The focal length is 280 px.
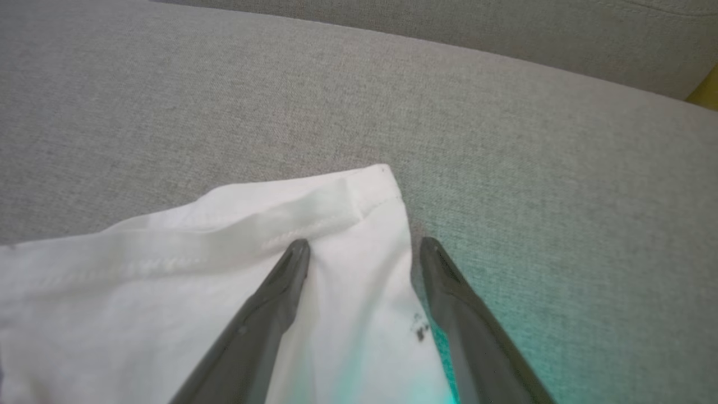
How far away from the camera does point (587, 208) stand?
10.3 cm

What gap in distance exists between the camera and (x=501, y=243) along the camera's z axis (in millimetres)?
99

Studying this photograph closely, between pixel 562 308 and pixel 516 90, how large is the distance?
0.10 metres

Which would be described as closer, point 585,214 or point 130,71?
point 585,214

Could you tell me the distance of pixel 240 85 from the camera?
128 mm

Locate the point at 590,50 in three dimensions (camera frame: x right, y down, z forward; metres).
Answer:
(0.188, -0.142, 0.215)

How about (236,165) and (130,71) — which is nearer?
(236,165)

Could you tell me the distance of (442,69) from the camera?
0.13 m

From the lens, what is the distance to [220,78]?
0.425 feet

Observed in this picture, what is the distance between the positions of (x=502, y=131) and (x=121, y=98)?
0.569ft

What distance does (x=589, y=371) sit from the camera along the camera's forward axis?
8.7 cm

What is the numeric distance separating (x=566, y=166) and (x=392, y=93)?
7.8 centimetres

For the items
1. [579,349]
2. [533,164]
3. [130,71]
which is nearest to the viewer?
[579,349]

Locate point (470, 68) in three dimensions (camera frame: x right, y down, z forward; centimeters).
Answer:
(5.3, -7.4, 12.9)

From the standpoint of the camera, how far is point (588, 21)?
7.85 inches

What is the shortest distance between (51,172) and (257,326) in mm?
123

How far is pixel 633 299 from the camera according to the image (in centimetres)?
9.3

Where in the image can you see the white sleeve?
(336, 208)
